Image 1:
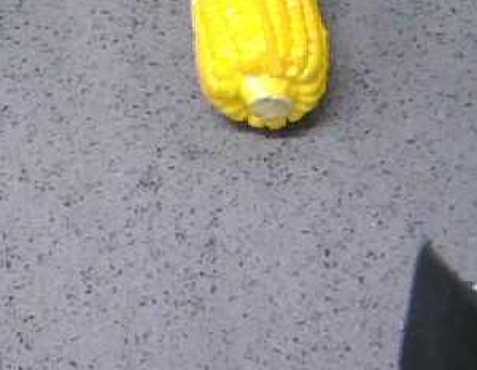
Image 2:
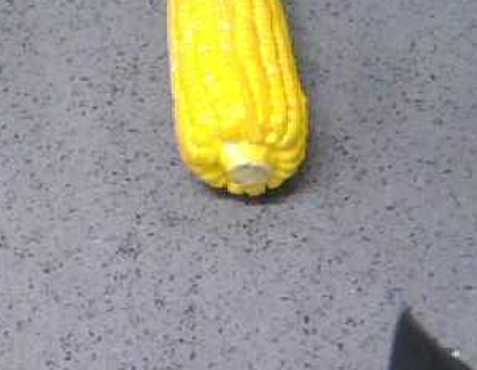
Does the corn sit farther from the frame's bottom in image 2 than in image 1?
No

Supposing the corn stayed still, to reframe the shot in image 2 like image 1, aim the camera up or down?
Down

